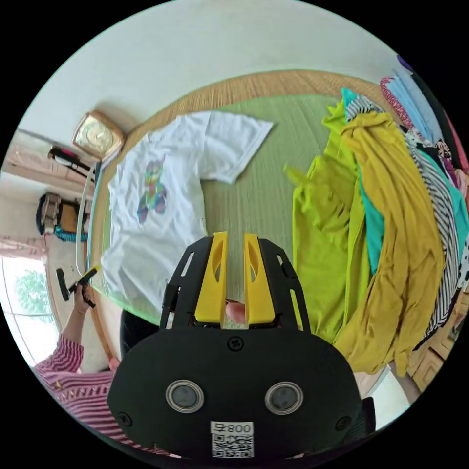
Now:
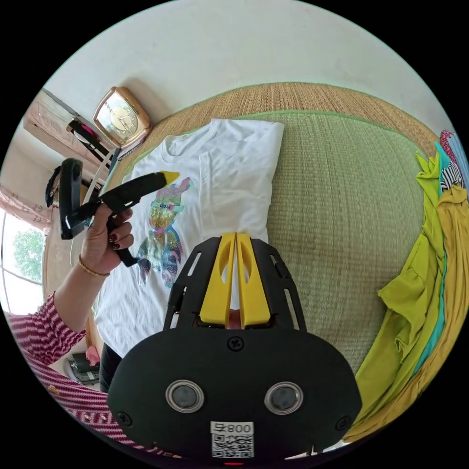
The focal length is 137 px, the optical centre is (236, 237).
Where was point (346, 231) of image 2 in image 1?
[255, 169]
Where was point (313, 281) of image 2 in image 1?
[238, 200]
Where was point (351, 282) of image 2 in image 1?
[262, 195]
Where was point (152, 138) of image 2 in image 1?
[129, 146]
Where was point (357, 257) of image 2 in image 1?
[263, 181]
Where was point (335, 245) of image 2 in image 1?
[248, 178]
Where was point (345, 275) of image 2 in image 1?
[257, 192]
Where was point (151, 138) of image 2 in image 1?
[127, 145]
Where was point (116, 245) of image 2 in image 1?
moved
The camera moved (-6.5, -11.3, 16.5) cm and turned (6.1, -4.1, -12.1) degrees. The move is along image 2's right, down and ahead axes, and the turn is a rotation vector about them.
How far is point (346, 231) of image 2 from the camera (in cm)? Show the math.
Match in image 1: (255, 169)
Lens distortion: too large to triangulate
Depth ≈ 16.8 cm
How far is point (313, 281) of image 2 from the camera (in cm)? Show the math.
Match in image 1: (238, 200)
Lens distortion: too large to triangulate
Depth ≈ 17.0 cm
